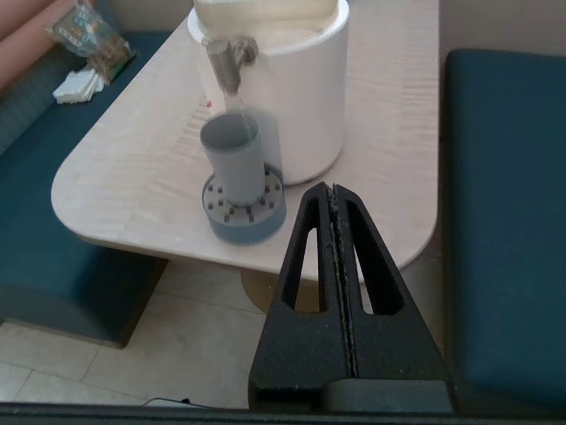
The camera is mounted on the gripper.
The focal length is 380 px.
Is it the spot at pixel (x=154, y=125) or the spot at pixel (x=296, y=112) that's closer to the camera? The spot at pixel (x=296, y=112)
distance camera the spot at pixel (x=390, y=54) Approximately 833 mm
Distance between the spot at pixel (x=136, y=141) and the spot at pixel (x=390, y=54) please Approximately 568 mm
Looking at this photo, what's the depth of the spot at pixel (x=221, y=247)? Approximately 556 mm
what is distance between the spot at pixel (x=296, y=112) and the spot at pixel (x=16, y=230) Approximately 868 mm
Where along the depth axis is the spot at pixel (x=136, y=141), counting from the camera? Approximately 715 mm
